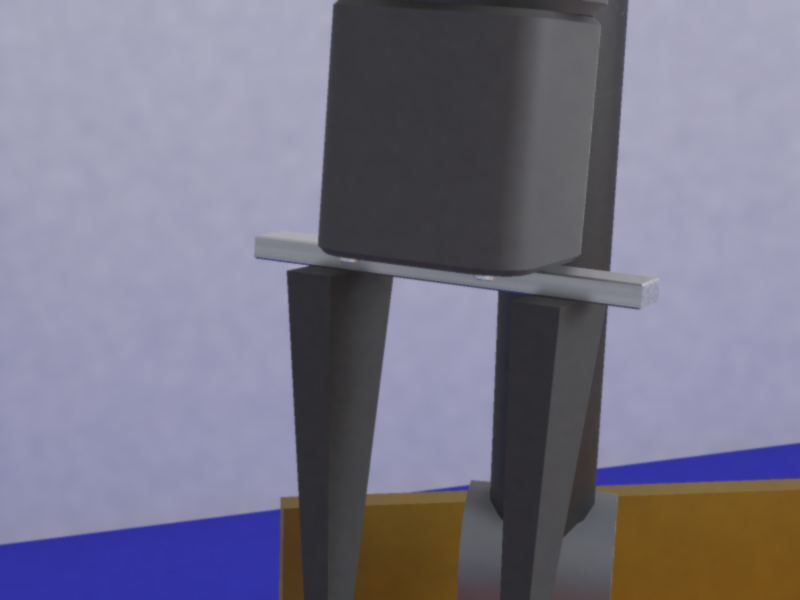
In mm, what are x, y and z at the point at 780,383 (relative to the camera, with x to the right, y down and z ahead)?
(915, 201, 3951)

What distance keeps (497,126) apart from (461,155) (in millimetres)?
10

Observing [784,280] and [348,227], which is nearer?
[348,227]

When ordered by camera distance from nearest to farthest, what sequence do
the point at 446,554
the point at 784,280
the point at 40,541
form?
the point at 446,554 < the point at 40,541 < the point at 784,280

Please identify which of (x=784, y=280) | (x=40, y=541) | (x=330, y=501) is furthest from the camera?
(x=784, y=280)

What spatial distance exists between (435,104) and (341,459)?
9.9 centimetres

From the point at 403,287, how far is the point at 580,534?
2567 millimetres

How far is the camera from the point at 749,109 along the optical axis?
12.182 feet

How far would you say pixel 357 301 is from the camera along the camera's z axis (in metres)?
0.411

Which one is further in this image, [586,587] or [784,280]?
[784,280]

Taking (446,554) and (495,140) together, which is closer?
(495,140)

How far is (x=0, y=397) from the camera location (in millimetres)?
3207

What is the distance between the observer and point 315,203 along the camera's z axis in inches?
132.29

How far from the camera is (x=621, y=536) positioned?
1.137 m

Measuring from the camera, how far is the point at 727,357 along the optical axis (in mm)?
3869

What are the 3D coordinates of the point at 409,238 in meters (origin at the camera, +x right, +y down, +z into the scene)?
(0.002, -0.014, 0.375)

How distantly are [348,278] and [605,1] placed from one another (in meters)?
0.091

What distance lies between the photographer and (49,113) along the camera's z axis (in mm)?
3102

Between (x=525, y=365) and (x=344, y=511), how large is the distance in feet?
0.234

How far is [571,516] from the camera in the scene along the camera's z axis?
3.040ft

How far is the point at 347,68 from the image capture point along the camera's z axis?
37.7 cm

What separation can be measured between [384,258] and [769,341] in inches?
143.20

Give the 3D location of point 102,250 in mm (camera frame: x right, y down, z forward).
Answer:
(-582, -97, 3211)
